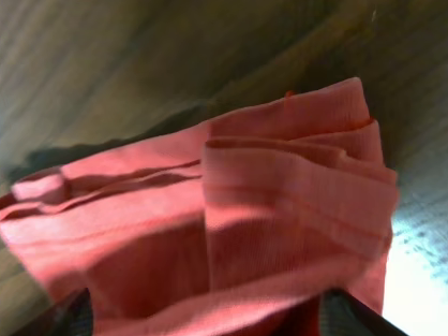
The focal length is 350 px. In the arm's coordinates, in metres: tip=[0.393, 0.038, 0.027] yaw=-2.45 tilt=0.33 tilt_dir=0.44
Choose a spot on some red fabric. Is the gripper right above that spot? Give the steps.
Red fabric: at (212, 221)
Going straight down, the gripper lands at: (214, 291)
Offset right in the image ≈ -0.004 m
Offset up in the image ≈ 0.017 m
Image right, in the arm's axes = (cos(yaw), sin(yaw)) = (cos(-2.45), sin(-2.45)) = (-0.770, -0.638)
Image up, in the arm's axes = (-sin(yaw), cos(yaw)) = (0.638, -0.770)
Move = offset right × image right + offset up × image up = -0.004 × (-0.770, -0.638) + 0.017 × (0.638, -0.770) = (0.014, -0.011) m
Goal = tip + move = (0.393, 0.038) + (0.014, -0.011) = (0.407, 0.027) m
Distance to move = √(0.014² + (-0.011)²) = 0.018 m
Lined up (within 0.02 m)? 0.018 < 0.02, so yes
